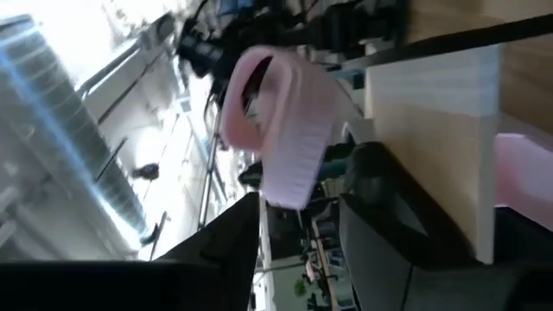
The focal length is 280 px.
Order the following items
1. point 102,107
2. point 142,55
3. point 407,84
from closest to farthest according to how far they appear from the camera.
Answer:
point 407,84 < point 102,107 < point 142,55

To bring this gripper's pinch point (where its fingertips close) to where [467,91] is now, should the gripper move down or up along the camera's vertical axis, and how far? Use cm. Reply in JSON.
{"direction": "up", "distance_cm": 6.4}

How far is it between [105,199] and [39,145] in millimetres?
640

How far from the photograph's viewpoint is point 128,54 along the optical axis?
3216 mm

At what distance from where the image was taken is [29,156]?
7.250 ft

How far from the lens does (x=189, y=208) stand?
4.025 m

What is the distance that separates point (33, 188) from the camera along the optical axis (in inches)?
86.82

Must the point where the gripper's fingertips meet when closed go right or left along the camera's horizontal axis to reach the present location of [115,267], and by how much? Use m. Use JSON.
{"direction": "left", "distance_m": 0.030}

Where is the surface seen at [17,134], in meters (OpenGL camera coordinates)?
(-2.003, 0.182, -2.126)

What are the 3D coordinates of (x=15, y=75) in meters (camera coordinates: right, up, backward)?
(-1.722, 0.539, -1.811)

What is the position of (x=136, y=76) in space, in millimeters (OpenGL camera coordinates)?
(-1786, 1022, -3482)

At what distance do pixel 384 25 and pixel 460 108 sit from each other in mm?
455

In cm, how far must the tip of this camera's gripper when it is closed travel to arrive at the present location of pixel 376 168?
22.7

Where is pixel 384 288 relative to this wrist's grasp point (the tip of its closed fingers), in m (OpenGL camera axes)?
(0.016, -0.014, 0.039)

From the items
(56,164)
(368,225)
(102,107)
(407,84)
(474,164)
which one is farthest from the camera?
(102,107)

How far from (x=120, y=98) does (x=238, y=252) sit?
3.688m

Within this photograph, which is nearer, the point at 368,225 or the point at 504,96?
the point at 368,225

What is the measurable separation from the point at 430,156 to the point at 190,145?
4272 millimetres

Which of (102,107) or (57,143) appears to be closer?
(57,143)

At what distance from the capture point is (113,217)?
8.353 ft

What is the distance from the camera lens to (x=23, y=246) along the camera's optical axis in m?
2.083

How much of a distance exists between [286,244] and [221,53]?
3884 millimetres

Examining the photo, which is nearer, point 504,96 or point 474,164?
point 474,164

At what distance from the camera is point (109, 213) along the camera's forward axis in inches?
98.70

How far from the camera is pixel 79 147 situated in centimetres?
221.7

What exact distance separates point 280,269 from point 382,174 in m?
3.953

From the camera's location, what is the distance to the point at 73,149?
7.109 feet
